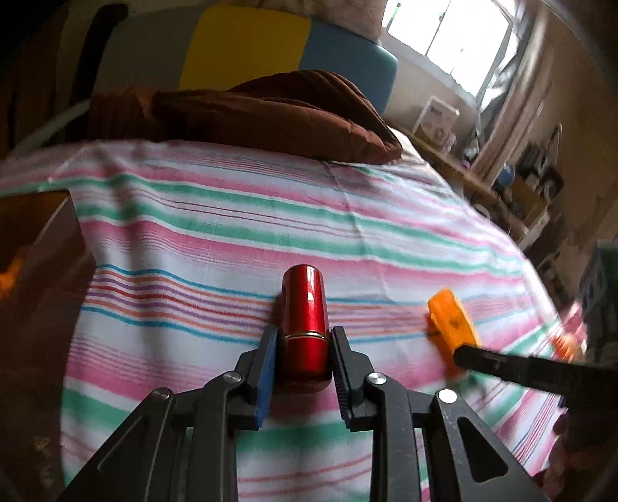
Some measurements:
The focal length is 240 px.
Depth-wise, pixel x=297, y=215 exceeds pixel x=461, y=347 by 7 centimeters.
The distance between the camera and pixel x=363, y=117 comes out to 32 centimeters.
The camera is separated from pixel x=179, y=224 by 15 centimeters.
The depth at pixel x=407, y=95 is 93 centimeters.
Checking pixel x=370, y=129 against pixel x=299, y=125, the one with less depth is pixel x=299, y=125.
Measured point to point, pixel x=299, y=125 and pixel x=370, y=129 are 13 centimeters apart.
